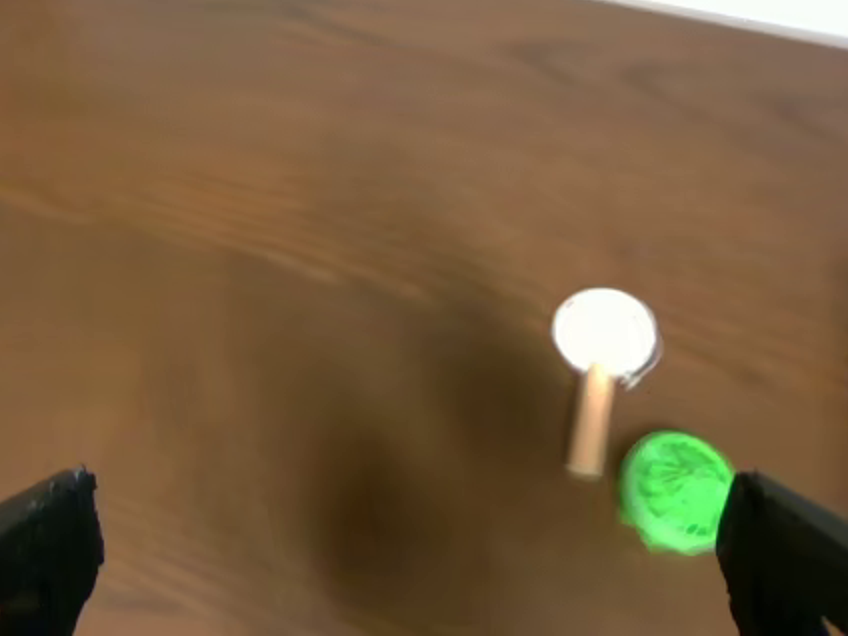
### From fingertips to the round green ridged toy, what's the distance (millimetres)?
247 mm

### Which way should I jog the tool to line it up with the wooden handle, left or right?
right

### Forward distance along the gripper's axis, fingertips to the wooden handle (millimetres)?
169 mm

